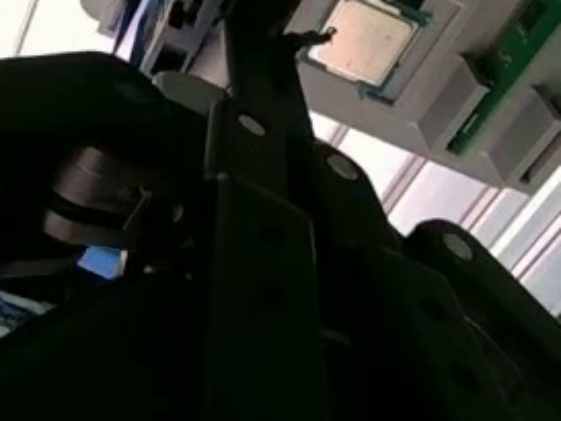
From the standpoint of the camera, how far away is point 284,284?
0.288ft

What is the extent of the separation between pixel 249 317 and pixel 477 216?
0.323 metres

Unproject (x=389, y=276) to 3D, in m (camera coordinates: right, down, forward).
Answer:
(0.013, 0.008, 0.099)

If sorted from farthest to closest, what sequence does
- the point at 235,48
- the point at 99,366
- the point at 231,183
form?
the point at 235,48, the point at 231,183, the point at 99,366

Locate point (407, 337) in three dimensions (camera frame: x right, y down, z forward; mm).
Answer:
(13, 13, 90)

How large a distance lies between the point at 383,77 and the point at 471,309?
0.211 meters

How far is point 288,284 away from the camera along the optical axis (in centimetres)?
8.8

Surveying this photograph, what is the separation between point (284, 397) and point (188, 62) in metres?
0.100

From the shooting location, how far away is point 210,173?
106mm

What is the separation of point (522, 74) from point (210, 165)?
25.7 centimetres

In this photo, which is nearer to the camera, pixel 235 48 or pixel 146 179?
pixel 146 179

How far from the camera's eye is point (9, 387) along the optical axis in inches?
2.77

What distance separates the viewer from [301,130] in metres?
0.131

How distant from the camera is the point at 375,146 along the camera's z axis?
0.361m

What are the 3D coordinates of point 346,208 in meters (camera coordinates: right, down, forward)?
(0.009, 0.000, 0.116)

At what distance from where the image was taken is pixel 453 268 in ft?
0.394

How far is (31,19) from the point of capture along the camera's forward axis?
313 mm

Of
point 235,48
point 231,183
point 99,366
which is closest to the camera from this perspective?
point 99,366

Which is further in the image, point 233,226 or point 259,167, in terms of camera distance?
point 259,167

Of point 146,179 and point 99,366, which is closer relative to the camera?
point 99,366

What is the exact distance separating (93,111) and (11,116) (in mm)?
11

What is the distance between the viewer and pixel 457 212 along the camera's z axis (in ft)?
1.269
